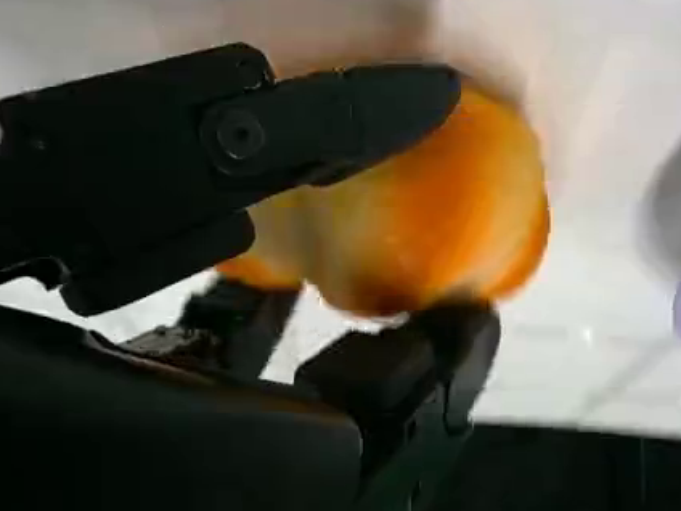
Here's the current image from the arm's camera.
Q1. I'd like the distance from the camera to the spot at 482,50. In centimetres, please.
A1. I'd estimate 13.3 centimetres.

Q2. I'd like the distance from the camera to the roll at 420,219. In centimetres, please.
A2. I'd estimate 12.0 centimetres.

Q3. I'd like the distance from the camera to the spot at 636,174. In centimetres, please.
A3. I'd estimate 16.2 centimetres.

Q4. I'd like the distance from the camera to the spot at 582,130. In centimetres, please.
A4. I'd estimate 15.1 centimetres.

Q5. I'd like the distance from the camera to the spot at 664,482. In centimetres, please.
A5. I'd estimate 69.2 centimetres.

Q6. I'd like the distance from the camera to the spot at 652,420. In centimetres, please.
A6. I'd estimate 37.3 centimetres.

